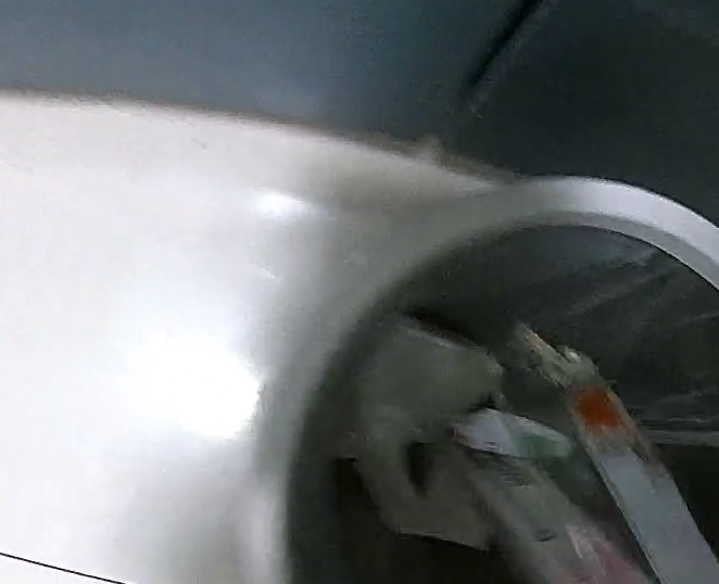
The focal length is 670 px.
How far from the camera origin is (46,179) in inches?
17.33

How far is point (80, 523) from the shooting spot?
0.421 metres

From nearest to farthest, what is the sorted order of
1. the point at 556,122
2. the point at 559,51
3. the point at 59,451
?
the point at 559,51, the point at 556,122, the point at 59,451

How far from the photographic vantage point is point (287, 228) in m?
0.455

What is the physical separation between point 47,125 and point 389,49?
0.900 feet

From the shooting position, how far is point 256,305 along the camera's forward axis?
0.448 meters

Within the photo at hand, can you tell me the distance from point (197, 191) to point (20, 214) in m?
0.131

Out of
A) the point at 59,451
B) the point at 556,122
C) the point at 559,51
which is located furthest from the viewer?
the point at 59,451

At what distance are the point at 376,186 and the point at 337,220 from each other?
3.7 cm

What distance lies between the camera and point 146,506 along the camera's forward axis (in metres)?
0.427

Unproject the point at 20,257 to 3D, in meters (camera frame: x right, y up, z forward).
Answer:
(-0.239, 0.036, 0.434)

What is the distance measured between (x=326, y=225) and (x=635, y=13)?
282 millimetres

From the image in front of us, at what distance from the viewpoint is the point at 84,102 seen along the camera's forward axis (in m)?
0.448

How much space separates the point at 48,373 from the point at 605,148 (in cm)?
38.7

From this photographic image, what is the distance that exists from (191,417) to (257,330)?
7.4cm

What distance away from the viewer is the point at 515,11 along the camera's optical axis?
0.791ft

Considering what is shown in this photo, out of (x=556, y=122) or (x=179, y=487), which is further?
(x=179, y=487)

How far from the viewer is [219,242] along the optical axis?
44.9 cm

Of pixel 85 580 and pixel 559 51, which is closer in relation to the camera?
pixel 559 51

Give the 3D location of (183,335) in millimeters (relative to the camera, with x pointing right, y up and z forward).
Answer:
(-119, -27, 440)

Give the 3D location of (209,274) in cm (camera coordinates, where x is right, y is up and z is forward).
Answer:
(-10.1, 1.4, 44.6)

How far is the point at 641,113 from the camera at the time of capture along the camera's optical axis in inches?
11.73
